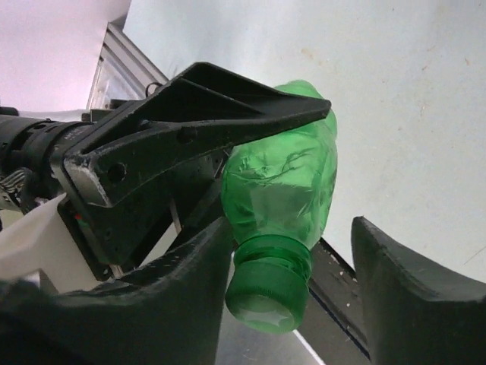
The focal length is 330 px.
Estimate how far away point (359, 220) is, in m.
0.14
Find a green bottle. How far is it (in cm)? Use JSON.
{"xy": [279, 172], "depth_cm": 14.8}
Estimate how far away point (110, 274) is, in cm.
15.8
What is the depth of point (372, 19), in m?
0.34
